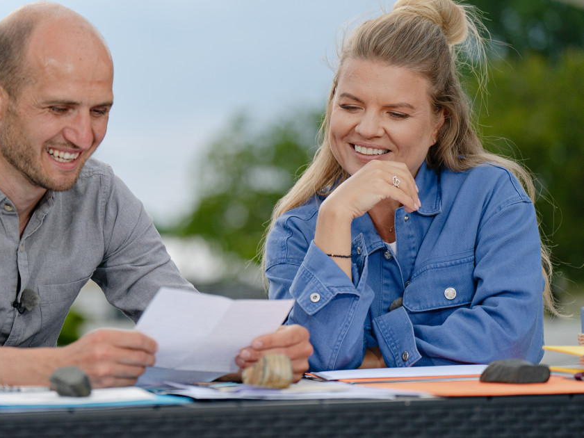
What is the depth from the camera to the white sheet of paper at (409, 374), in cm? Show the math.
Opposite edges: (312, 375), (483, 370)
Real span across the view ≈ 20.4 cm
Apparent span = √((483 − 312)² + (375 − 370)²) = 171 px
Focal length ≈ 3280 px
Distance = focal length × real span / apparent span = 3280 × 20.4 / 171 = 391.3 cm
